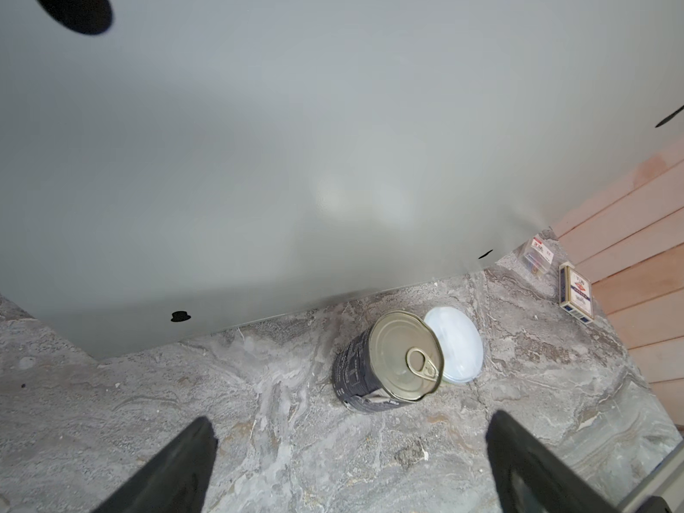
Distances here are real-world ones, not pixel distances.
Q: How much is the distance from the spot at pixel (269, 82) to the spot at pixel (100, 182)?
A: 7.6 centimeters.
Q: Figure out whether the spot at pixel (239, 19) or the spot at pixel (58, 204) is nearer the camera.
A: The spot at pixel (239, 19).
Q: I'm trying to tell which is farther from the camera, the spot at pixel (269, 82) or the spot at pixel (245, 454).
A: The spot at pixel (245, 454).
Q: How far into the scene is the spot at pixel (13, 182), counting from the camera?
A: 10.6 centimeters.
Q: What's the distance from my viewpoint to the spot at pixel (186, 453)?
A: 7.7 centimeters.
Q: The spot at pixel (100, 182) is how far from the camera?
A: 11.7 centimeters.
